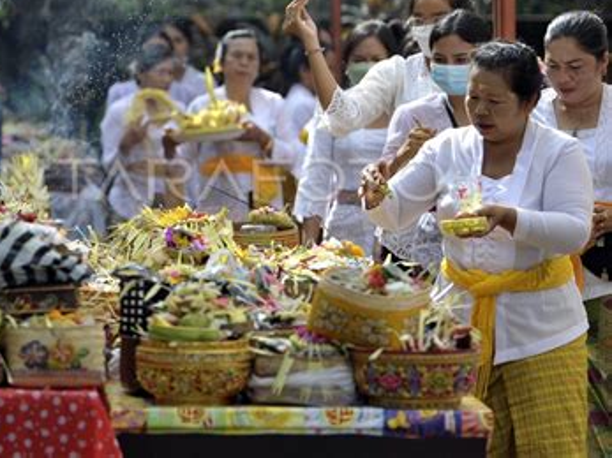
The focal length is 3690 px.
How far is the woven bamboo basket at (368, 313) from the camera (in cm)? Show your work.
Edges: (312, 292), (427, 305)
Physical size: about 27.3 cm
Size in pixels = sqrt((427 - 312)^2 + (305 - 292)^2) = 116 px
Distance from the camera = focal length * physical size / size in pixels = 3690 * 27.3 / 116 = 868.4 cm
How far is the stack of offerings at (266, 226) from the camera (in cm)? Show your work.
Edges: (233, 225), (298, 227)
Physical size: about 21.1 cm
Size in pixels = sqrt((298 - 233)^2 + (227 - 225)^2) = 65 px
Distance from the camera = focal length * physical size / size in pixels = 3690 * 21.1 / 65 = 1197.8 cm
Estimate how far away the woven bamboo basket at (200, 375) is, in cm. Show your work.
Edges: (135, 371), (249, 372)
Physical size: about 26.8 cm
Size in pixels = sqrt((249 - 135)^2 + (372 - 371)^2) = 114 px
Distance from the camera = focal length * physical size / size in pixels = 3690 * 26.8 / 114 = 867.5 cm
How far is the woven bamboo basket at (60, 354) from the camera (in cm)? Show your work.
Edges: (4, 356), (105, 354)
Physical size: about 23.8 cm
Size in pixels = sqrt((105 - 4)^2 + (356 - 354)^2) = 101 px
Distance from the camera = focal length * physical size / size in pixels = 3690 * 23.8 / 101 = 869.5 cm
